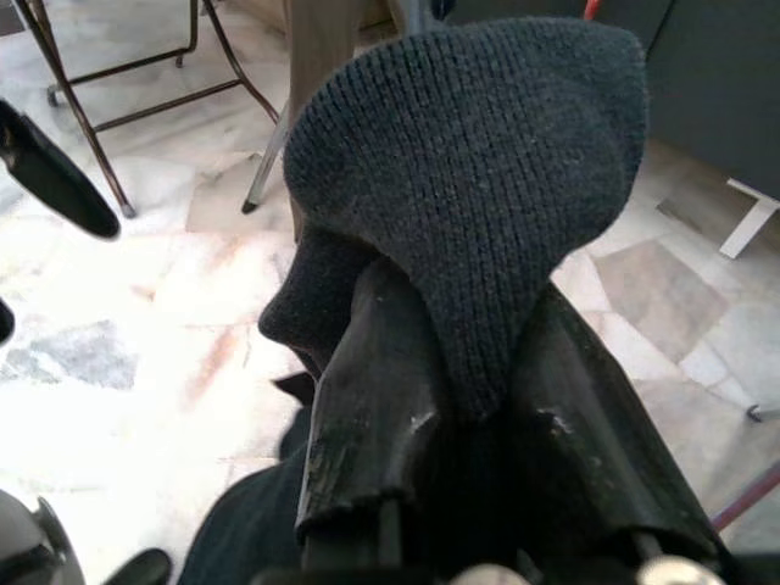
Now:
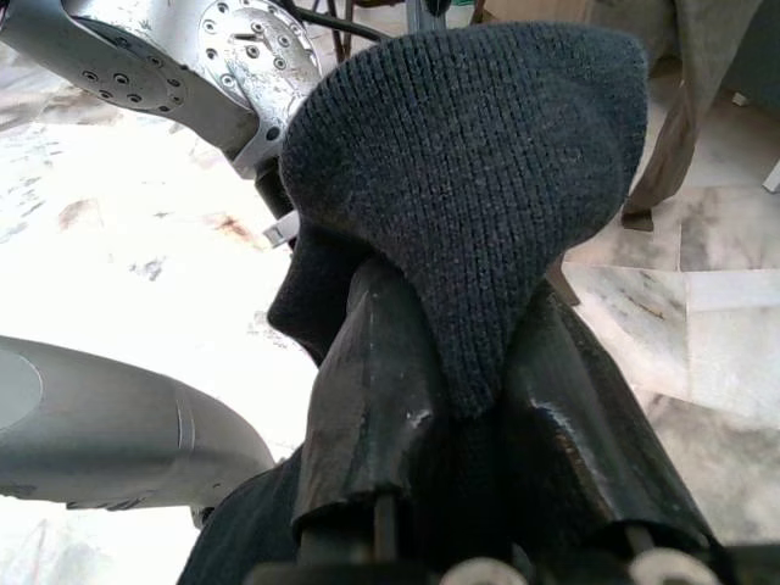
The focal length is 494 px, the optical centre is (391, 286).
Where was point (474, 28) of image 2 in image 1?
on the gripper
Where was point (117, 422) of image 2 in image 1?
out of view
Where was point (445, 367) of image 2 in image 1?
on the gripper
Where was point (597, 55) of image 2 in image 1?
on the gripper
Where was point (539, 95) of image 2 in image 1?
on the gripper
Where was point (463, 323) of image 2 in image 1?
on the gripper
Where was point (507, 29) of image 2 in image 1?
on the gripper
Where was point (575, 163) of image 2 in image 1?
on the gripper
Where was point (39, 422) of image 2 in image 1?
out of view
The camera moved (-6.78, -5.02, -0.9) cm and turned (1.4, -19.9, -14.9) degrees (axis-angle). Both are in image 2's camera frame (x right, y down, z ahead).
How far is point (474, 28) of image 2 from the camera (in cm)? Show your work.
Same point in image 1: it moves with the camera, so can't triangulate
Estimated depth ≈ 6.5 cm
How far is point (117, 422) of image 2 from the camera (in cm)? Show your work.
Same point in image 1: out of view, so can't triangulate
Estimated depth ≈ 30.0 cm
